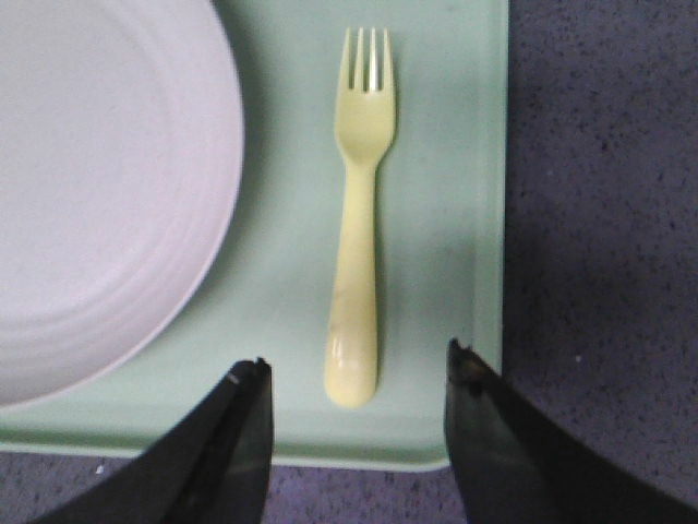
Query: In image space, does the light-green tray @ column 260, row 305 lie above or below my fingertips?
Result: Above.
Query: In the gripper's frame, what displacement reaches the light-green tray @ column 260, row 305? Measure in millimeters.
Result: 42 millimeters left, 35 millimeters down and 115 millimeters forward.
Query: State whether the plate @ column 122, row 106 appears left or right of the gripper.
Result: Left.
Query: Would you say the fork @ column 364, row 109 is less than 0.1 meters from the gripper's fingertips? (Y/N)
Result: N.
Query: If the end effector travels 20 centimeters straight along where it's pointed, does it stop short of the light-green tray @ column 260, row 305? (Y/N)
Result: N.
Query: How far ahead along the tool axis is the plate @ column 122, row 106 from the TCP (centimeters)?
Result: About 14.8 centimeters.
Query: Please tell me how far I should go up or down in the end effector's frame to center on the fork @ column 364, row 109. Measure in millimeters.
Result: 46 millimeters up.
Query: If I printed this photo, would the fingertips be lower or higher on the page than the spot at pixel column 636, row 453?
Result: Higher.
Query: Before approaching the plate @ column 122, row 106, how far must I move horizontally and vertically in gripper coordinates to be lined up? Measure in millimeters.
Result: 103 millimeters left and 46 millimeters up.
